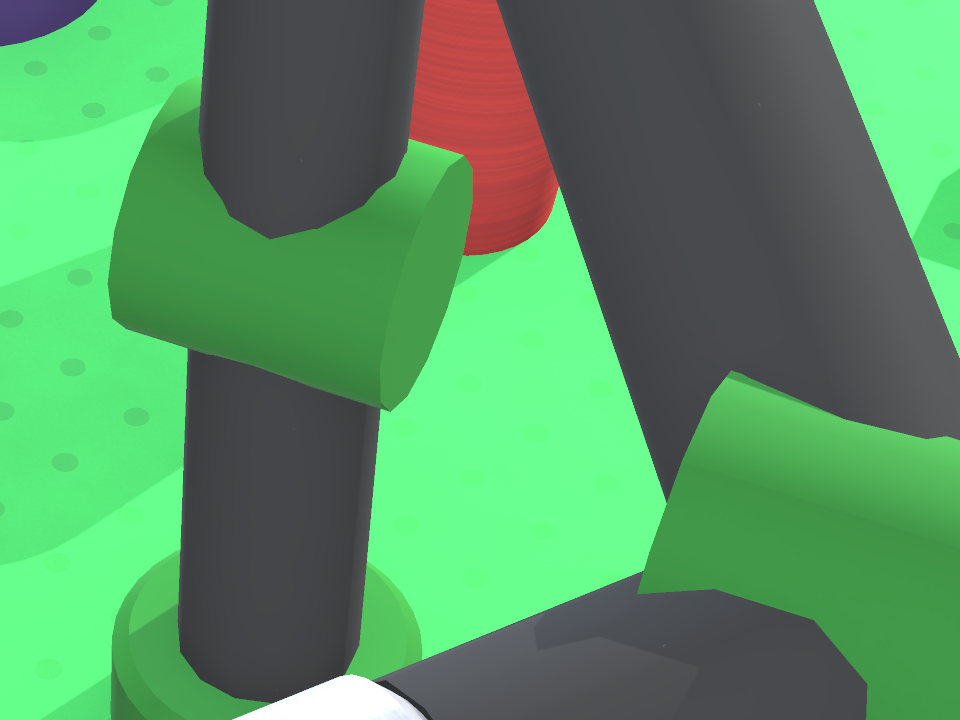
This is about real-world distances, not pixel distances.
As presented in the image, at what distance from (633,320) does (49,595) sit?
0.445 meters

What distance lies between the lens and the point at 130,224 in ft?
2.449

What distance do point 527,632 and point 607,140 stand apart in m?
0.088

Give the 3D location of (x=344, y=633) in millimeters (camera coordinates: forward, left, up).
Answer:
(838, 32, -65)

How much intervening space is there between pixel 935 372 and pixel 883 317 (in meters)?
0.010

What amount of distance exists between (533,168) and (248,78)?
0.281m

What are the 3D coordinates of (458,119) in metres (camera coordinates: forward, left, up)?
(0.969, 0.006, 0.066)

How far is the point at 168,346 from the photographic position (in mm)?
975

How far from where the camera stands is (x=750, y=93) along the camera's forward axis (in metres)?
0.491

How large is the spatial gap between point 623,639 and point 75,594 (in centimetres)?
49.0

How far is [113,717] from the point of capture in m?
0.864

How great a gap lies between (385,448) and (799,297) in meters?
0.490

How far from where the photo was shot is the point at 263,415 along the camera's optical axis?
77.5 cm

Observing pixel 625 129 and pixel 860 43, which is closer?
pixel 625 129

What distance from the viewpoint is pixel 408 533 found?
3.059ft

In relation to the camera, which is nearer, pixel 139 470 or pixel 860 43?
pixel 139 470

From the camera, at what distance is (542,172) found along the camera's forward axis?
99.8 cm

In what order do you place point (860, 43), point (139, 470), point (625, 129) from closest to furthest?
point (625, 129) → point (139, 470) → point (860, 43)

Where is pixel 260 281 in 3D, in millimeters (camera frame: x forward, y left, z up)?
(742, 46, 16)

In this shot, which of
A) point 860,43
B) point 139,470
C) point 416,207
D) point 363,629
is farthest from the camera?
point 860,43

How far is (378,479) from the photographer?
946 millimetres

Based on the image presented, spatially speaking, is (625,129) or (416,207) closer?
(625,129)

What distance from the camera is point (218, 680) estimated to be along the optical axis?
84.1 centimetres
